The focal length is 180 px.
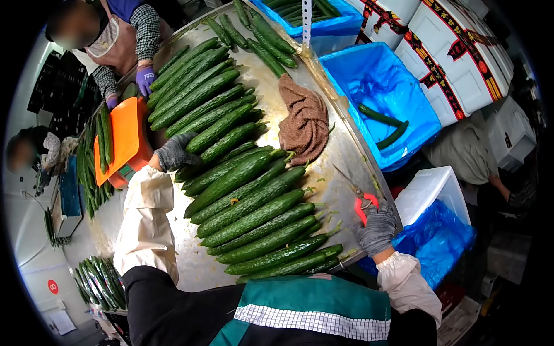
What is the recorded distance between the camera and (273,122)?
1.512 feet

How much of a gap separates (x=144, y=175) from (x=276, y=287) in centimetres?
32.0

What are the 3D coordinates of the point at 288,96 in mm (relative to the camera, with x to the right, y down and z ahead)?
(29, -197, 435)

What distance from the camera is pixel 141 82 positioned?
1.427 ft

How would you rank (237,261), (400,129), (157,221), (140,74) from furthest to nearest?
(400,129), (140,74), (237,261), (157,221)

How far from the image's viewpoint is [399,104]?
586 millimetres

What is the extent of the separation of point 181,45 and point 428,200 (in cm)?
108.6

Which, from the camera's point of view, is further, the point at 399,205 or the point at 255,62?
the point at 399,205

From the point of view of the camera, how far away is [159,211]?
30.8cm

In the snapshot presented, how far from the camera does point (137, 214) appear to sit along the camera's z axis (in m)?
0.257

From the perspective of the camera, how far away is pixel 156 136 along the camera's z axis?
1.606 ft

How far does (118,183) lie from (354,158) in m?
0.765

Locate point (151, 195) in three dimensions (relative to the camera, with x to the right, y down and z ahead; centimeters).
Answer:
(-24.6, 4.4, 28.7)

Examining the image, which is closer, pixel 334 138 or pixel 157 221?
pixel 157 221

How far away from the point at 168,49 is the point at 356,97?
83.2cm

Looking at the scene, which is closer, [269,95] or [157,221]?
[157,221]

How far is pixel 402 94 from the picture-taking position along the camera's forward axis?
55.0 cm

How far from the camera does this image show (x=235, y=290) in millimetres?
250

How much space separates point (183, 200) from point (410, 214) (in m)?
0.698

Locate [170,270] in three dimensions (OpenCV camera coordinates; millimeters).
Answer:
(-193, 176, 247)

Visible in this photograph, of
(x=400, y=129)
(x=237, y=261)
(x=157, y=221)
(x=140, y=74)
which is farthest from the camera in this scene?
(x=400, y=129)

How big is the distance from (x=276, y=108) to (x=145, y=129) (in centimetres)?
42.9

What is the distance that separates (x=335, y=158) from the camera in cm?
44.0
